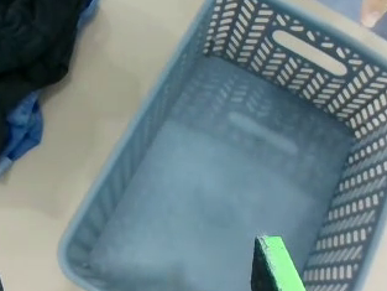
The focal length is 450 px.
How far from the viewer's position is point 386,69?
15.96 inches

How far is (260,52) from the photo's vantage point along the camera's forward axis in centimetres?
47.6

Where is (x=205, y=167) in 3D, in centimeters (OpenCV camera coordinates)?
(1.3, 2.3, 46.9)

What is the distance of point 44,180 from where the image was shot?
0.440 m

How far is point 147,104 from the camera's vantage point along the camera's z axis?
349 mm

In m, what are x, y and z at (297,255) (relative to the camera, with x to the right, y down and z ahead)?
(0.110, 0.115, 0.456)

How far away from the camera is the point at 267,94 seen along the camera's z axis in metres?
0.508

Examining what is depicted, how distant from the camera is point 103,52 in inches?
19.52

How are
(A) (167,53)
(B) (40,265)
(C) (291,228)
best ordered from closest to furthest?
(B) (40,265) → (C) (291,228) → (A) (167,53)

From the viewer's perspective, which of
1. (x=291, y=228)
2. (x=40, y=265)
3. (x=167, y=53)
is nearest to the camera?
(x=40, y=265)

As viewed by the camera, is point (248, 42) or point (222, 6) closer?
point (222, 6)

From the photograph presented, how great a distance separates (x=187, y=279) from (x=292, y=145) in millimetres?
185

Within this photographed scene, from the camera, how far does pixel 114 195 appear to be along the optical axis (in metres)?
0.395

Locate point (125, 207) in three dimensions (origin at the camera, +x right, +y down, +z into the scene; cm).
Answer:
(-6.7, 6.2, 44.3)

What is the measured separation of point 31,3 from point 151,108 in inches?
6.87

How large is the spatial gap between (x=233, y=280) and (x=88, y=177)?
0.179m

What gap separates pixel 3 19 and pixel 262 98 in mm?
292

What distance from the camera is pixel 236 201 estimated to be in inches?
18.23

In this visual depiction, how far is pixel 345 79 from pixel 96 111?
0.866 ft

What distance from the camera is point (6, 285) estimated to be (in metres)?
0.400

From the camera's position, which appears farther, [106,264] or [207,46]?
[207,46]

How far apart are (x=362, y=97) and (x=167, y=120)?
21.1 centimetres

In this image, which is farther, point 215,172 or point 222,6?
point 215,172
